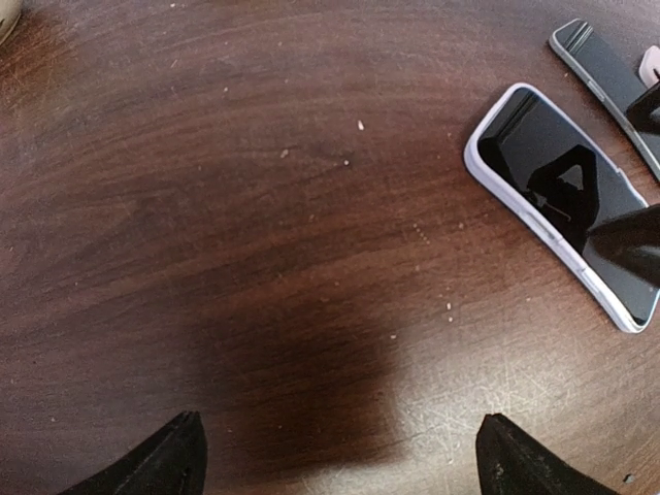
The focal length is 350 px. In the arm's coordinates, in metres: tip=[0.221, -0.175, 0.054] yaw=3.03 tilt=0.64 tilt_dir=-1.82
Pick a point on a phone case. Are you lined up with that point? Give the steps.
Phone case: pixel (489, 179)
Spot straight below the gripper: (331, 406)
Gap right in the image: about 0.072 m
Gap up in the image: about 0.101 m
Image right, in the arm's axes = (cos(yaw), sin(yaw)) = (cos(3.03), sin(3.03)) = (-0.994, 0.111)
Image up, in the arm's axes = (-sin(yaw), cos(yaw)) = (-0.111, -0.994)
Move = gap right * image right + gap up * image up = 0.072 * (-0.994, 0.111) + 0.101 * (-0.111, -0.994) = (-0.083, -0.092) m
New position = tip + move = (0.221, -0.175) + (-0.083, -0.092) = (0.138, -0.267) m
Length of the move = sqrt((-0.083)^2 + (-0.092)^2) = 0.124 m
Lined up (within 0.02 m)? 0.124 >= 0.02, so no
